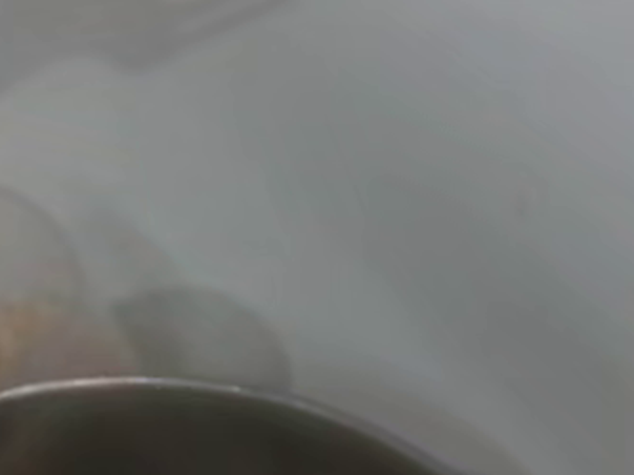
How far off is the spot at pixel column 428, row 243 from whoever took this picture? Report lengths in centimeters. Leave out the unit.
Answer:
29.8
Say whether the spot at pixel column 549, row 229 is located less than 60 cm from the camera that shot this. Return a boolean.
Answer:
True
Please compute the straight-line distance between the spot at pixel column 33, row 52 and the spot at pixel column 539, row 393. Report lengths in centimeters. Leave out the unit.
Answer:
17.8
